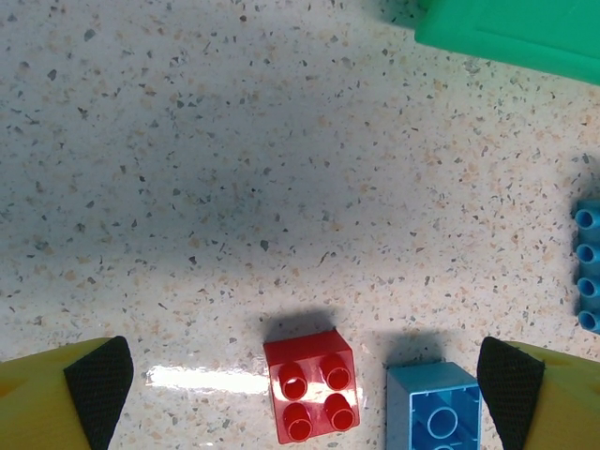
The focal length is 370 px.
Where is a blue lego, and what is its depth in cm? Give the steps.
Location: (434, 398)
Edge pixels: (387, 406), (481, 406)
Size in pixels = 481 - 387 = 94 px
Real size ≈ 3.7 cm
Distance from the camera = focal length * real size / size in pixels = 370 * 3.7 / 94 = 14.6 cm
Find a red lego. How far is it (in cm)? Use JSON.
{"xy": [311, 367], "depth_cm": 13.4}
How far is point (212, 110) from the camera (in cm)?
13.6
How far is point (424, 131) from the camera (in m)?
0.153
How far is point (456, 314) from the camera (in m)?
0.163
